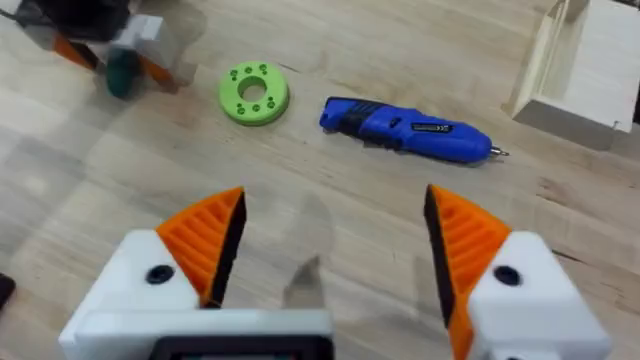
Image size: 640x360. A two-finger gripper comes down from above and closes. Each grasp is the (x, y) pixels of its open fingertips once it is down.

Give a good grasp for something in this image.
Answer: [[256, 96], [294, 84]]

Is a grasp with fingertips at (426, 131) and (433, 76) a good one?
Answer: No

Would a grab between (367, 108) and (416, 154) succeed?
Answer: No

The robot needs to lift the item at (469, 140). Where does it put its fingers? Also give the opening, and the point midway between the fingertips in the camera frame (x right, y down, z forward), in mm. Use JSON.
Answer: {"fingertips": [[394, 161], [410, 106]], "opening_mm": 79, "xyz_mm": [97, -51, 456]}

